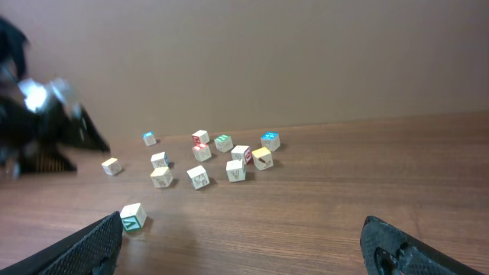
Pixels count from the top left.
Query: How far left or right should I steer the arm to line up with the small wooden cube seen at (197, 174)?
Result: Close to 8.5 cm left.
Query: Compute the distance along the gripper's forward axis from the finger tips to the small wooden cube seen at (197, 174).
Result: Roughly 31.6 cm.
